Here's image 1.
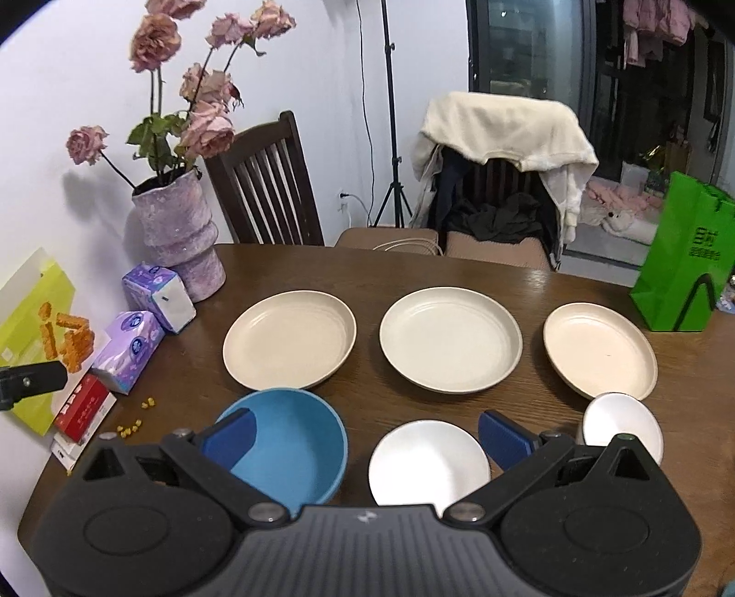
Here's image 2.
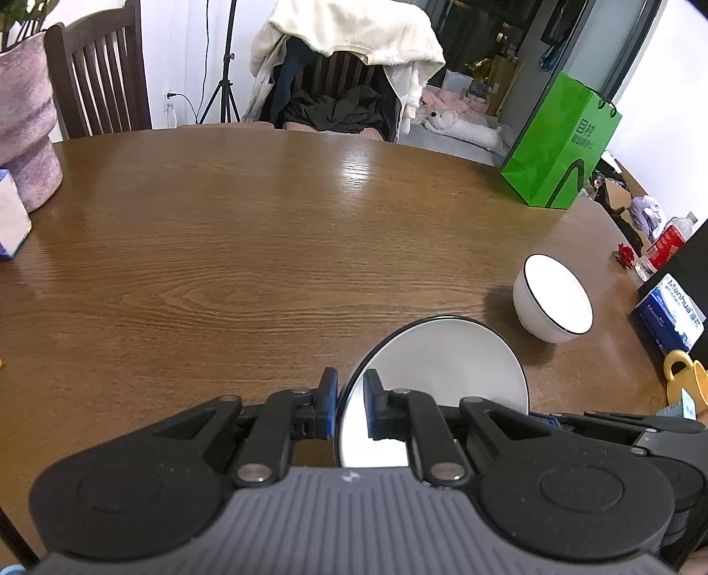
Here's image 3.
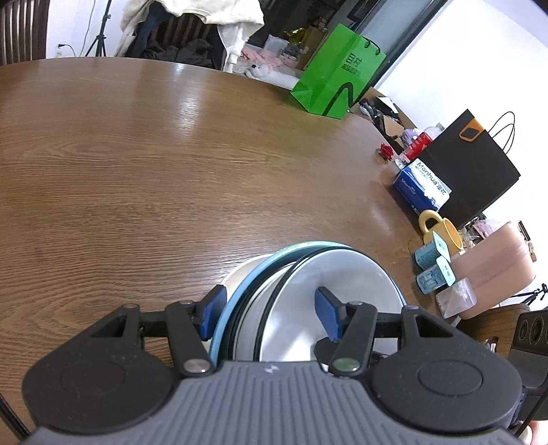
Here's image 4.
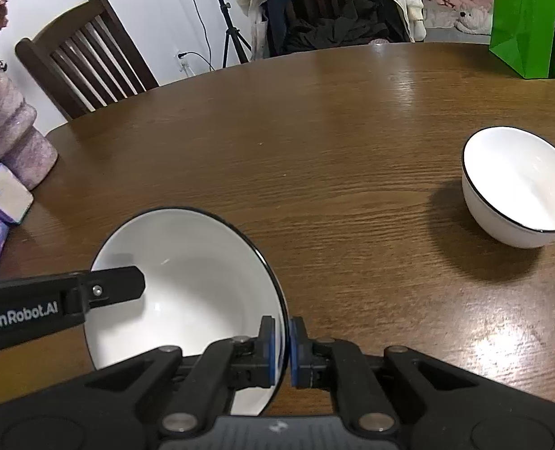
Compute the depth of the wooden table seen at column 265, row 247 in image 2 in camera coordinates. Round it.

About 36 cm

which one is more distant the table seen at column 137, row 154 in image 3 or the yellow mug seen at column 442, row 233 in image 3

The yellow mug

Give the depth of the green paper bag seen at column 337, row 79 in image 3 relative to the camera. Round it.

About 62 cm

